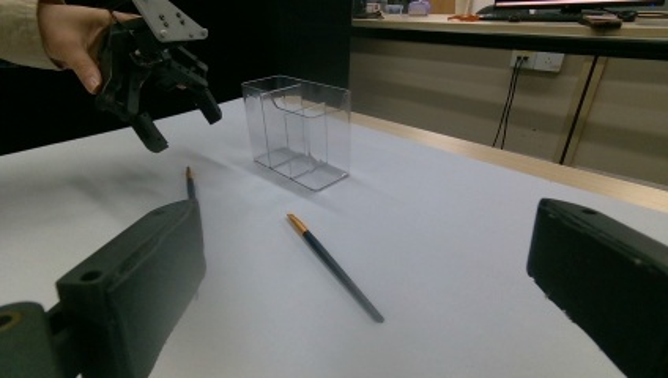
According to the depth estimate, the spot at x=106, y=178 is 17 inches from the camera.
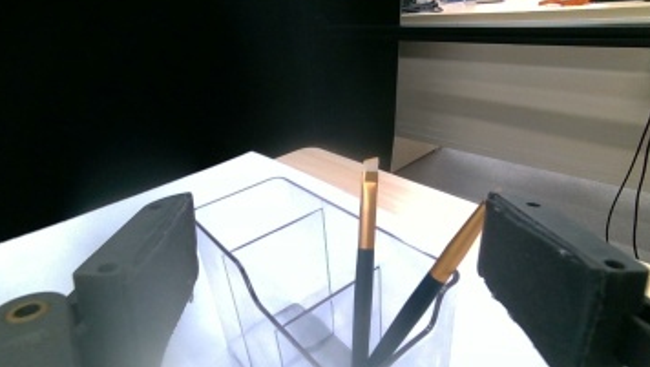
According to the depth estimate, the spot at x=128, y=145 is 44 inches from the camera.
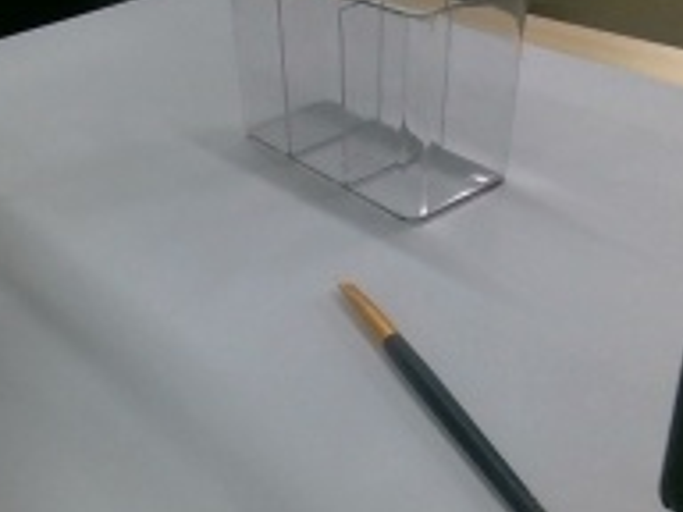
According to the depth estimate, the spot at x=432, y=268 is 12 inches from the camera.
